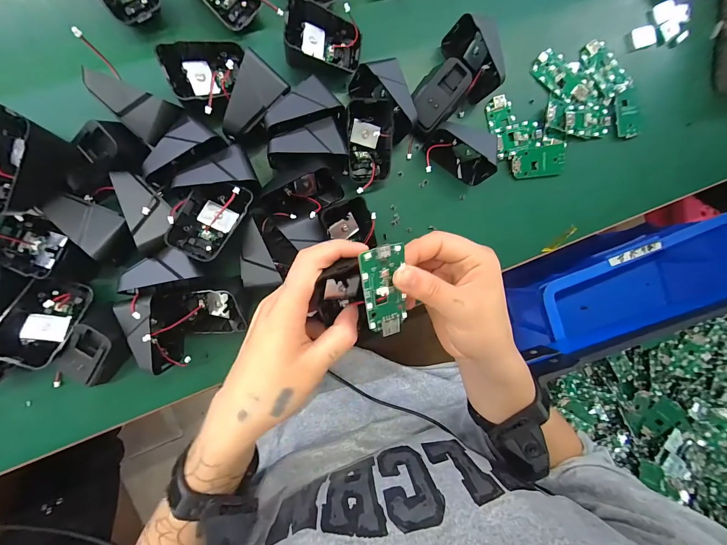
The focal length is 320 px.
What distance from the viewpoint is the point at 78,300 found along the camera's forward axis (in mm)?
274

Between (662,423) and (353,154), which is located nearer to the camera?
(353,154)

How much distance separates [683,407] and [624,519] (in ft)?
1.293

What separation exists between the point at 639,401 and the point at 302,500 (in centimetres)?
51.8

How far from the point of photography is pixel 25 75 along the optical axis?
0.907ft

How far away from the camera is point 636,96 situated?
362 mm

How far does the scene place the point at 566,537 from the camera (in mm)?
190

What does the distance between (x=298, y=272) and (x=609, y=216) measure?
0.361m

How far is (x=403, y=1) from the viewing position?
329 millimetres

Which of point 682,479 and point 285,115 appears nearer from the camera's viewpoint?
point 285,115

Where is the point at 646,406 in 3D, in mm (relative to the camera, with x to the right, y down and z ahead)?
(426, 203, 480)

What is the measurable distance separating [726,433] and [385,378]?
0.544 meters

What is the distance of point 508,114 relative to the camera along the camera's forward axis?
1.109ft

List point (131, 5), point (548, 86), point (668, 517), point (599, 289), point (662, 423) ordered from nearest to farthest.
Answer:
point (668, 517)
point (131, 5)
point (548, 86)
point (662, 423)
point (599, 289)

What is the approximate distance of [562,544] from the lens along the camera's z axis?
188mm

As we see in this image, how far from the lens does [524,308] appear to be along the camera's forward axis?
0.589 m

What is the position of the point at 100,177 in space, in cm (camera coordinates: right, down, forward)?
(-21.0, -7.6, 25.3)

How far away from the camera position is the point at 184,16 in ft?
0.991

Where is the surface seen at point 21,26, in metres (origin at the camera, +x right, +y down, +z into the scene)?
(-0.293, -0.211, 0.272)

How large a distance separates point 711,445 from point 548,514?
0.508m

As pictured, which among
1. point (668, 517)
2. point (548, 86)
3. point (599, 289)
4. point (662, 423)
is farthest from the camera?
point (599, 289)
